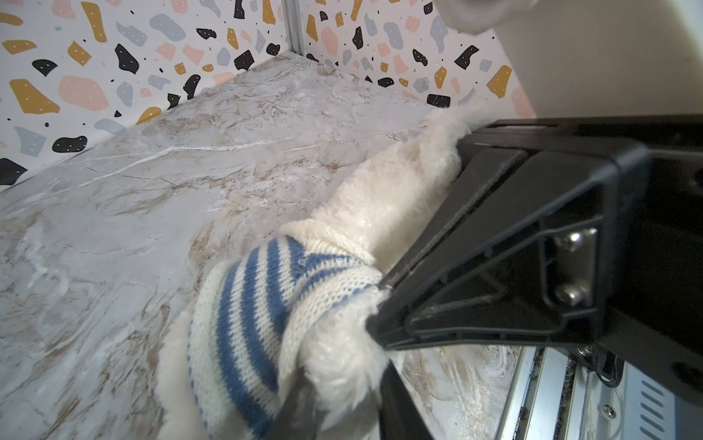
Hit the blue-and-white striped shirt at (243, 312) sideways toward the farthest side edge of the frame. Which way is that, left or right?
right
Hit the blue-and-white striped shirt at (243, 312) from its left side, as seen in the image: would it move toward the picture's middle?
yes
